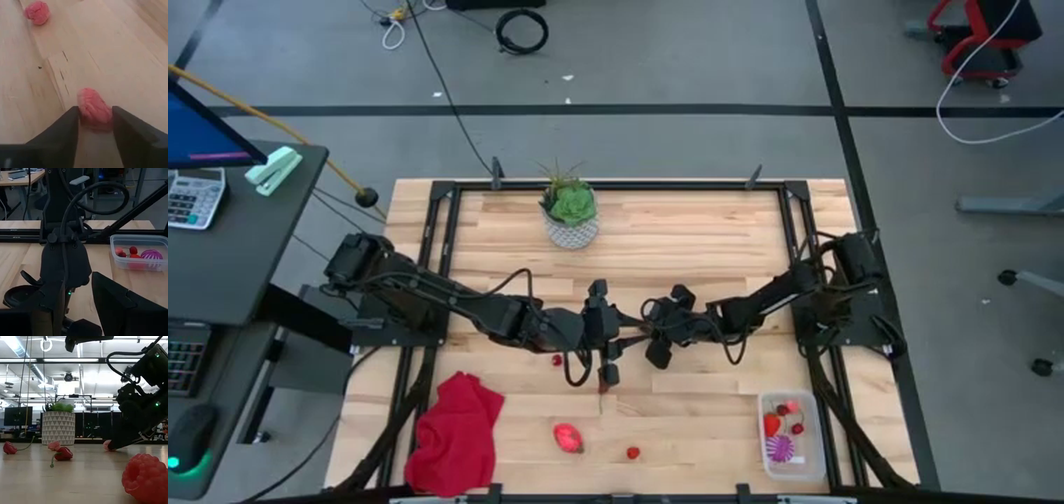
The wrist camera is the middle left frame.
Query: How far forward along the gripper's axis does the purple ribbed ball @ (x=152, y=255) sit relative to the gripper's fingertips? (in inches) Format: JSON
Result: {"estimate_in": 11.5}
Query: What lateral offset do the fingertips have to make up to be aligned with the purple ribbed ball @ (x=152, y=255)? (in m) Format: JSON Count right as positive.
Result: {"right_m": 0.231}
